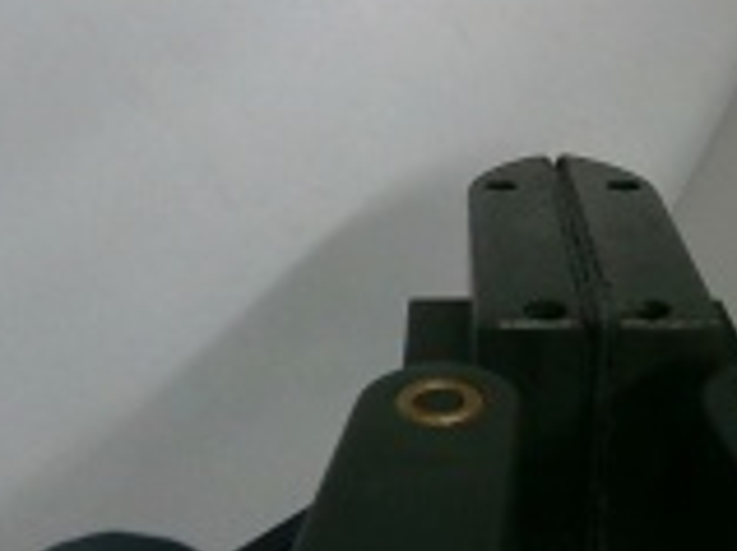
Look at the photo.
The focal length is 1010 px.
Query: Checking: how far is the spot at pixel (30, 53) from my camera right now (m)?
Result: Approximately 0.114 meters.
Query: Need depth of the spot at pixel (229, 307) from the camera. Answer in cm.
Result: Looks like 10.8 centimeters.
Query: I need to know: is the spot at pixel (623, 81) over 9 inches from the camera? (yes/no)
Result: no
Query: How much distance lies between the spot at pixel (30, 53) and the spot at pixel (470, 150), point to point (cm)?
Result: It's about 5.0 centimeters.
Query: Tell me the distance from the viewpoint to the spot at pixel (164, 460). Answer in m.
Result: Close to 0.100 meters.
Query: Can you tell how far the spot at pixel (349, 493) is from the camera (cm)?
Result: 6.8 centimeters from the camera.
